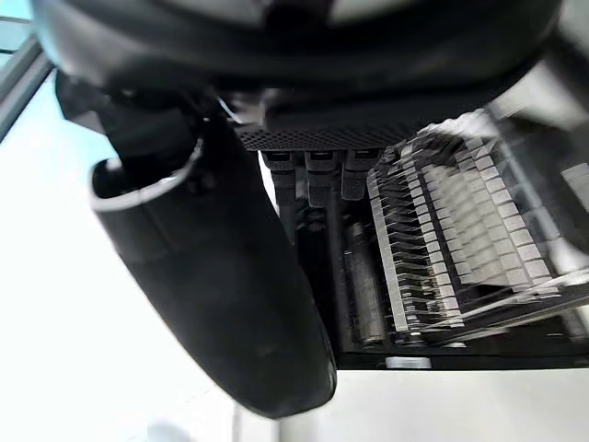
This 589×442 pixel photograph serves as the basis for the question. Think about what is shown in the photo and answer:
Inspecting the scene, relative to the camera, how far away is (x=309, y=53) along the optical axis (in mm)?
42

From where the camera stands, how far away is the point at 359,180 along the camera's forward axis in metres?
0.151

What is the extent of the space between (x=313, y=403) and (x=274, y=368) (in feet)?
0.078

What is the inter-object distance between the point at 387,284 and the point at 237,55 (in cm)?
46.5

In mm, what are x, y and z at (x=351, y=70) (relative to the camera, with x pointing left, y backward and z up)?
(-9, -46, 25)

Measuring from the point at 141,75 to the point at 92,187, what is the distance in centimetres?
2.1

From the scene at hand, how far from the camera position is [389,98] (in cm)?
5.3

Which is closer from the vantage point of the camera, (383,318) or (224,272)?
(224,272)

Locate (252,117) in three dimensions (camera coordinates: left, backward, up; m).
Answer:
(0.009, -0.056, 0.022)

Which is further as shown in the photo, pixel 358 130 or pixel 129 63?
pixel 358 130

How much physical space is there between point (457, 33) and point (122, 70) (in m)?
0.052

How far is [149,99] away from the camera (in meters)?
0.047

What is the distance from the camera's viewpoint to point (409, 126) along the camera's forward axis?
65 millimetres

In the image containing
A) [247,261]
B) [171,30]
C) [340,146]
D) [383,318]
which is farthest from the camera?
[383,318]

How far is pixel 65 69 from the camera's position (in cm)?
4.3

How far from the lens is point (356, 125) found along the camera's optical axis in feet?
0.209

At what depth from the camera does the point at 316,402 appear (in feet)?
0.274

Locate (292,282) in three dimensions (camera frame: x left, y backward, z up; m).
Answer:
(0.001, -0.069, -0.014)

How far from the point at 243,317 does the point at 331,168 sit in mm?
97

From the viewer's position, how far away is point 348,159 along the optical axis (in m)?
0.133

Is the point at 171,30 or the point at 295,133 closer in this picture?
the point at 171,30

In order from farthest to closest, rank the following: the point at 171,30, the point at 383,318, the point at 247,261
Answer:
the point at 383,318
the point at 247,261
the point at 171,30

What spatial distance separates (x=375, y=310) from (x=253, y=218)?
0.418 m
